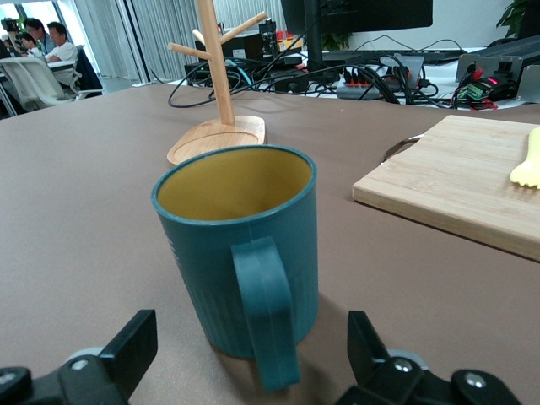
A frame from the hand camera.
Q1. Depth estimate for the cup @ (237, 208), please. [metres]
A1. From where the picture was taken, the cup @ (237, 208) is about 0.213 metres away.

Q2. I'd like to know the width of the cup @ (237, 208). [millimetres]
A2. To grasp the cup @ (237, 208), the gripper must open about 69 millimetres.

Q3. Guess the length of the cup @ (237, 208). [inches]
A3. Lengthwise, the cup @ (237, 208) comes in at around 4.7 inches.

